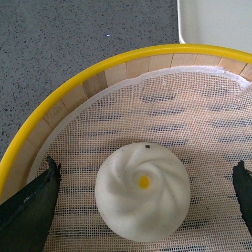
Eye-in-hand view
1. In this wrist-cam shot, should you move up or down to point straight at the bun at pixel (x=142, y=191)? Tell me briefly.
Shift down.
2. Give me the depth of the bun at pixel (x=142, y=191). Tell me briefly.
Depth: 10.6 centimeters.
